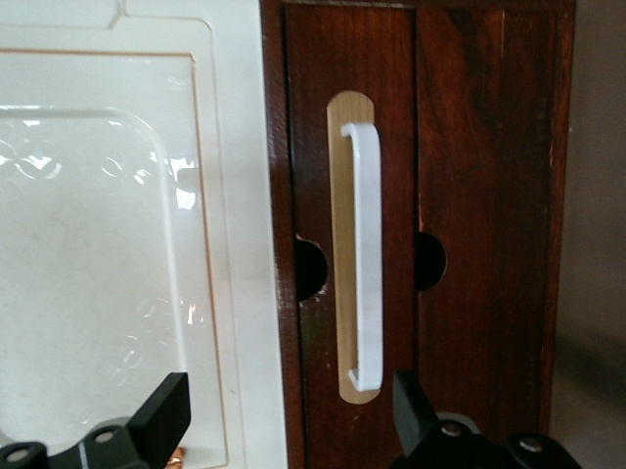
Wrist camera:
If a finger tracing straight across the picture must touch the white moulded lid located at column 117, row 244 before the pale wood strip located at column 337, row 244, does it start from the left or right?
left
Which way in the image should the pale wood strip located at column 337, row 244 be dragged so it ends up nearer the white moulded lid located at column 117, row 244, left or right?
left
